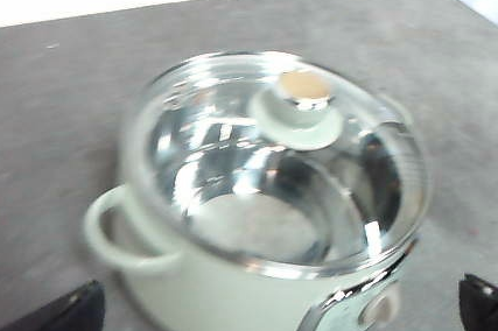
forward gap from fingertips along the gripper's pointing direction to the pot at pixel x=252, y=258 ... 7.2 in
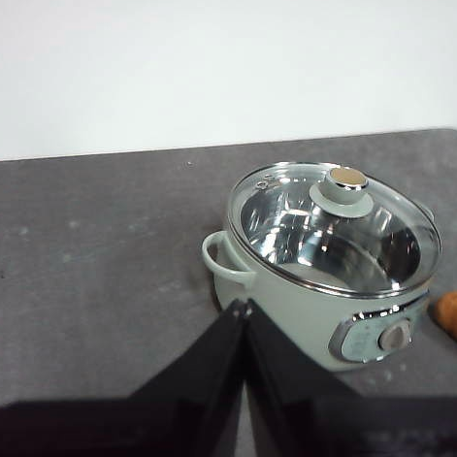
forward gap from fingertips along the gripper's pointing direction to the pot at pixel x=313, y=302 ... 9.6 in
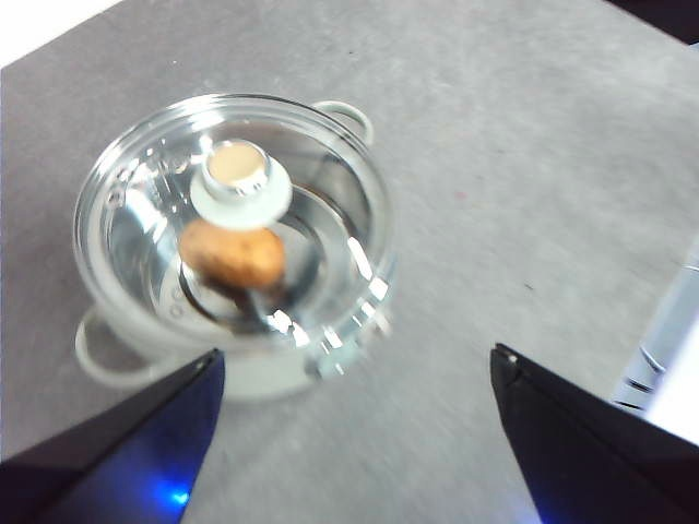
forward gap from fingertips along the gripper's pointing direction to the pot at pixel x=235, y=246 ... 10.6 in
